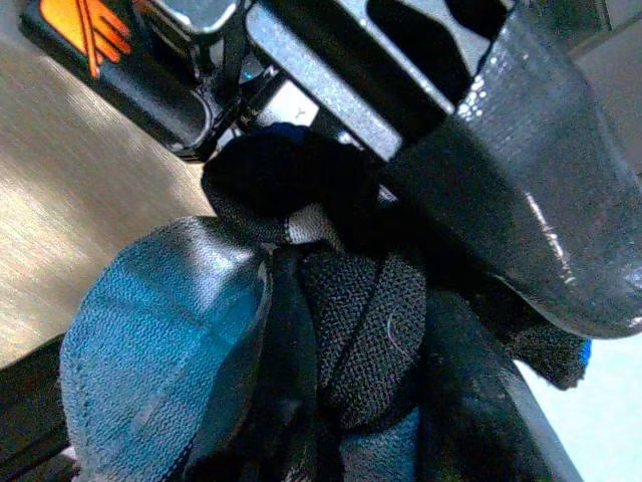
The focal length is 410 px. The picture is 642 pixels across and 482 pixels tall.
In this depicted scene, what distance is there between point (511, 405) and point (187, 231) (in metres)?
0.085

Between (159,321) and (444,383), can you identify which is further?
(159,321)

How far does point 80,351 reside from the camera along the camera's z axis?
0.091 metres

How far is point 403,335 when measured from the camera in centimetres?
6.7

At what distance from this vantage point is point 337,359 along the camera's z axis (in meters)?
0.067

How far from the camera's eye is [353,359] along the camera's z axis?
0.066 m

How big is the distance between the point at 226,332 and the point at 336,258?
34 millimetres

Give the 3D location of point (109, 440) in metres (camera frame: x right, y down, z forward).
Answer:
(-0.044, 0.043, 0.084)

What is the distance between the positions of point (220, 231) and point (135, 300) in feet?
0.087

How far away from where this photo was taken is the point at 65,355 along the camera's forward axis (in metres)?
0.090

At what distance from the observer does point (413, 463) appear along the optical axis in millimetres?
65

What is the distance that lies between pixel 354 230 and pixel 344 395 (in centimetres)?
3.5

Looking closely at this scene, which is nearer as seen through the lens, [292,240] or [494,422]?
[494,422]

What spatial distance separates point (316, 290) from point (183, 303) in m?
0.043

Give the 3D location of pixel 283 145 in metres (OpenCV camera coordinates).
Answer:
(-0.008, -0.020, 0.093)

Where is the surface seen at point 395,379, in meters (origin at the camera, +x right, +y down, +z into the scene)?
(0.012, 0.023, 0.066)

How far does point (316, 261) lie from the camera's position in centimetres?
8.3

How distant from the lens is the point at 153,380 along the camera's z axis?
9.0 centimetres

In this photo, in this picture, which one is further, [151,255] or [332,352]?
[151,255]

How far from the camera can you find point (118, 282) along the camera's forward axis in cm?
10.1

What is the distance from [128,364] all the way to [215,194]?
0.044m
